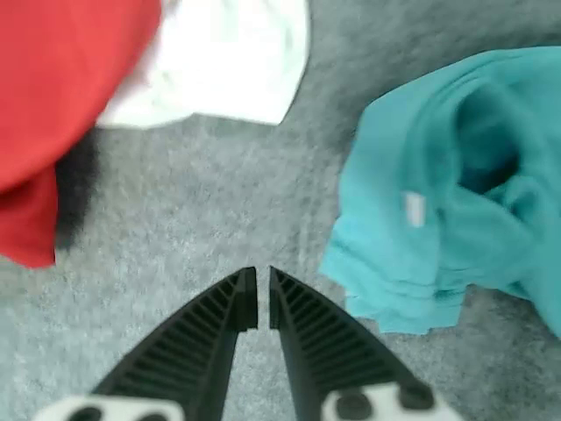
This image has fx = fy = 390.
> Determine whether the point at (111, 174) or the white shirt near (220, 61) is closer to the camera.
the white shirt near (220, 61)
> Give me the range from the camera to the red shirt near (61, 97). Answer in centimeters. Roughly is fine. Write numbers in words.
nineteen centimetres
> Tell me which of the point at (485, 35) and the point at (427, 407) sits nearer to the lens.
the point at (427, 407)
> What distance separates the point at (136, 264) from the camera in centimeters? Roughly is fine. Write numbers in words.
twenty-five centimetres
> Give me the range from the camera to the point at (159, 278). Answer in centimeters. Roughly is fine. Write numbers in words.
twenty-five centimetres
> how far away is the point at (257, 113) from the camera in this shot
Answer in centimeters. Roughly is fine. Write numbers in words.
twenty-two centimetres
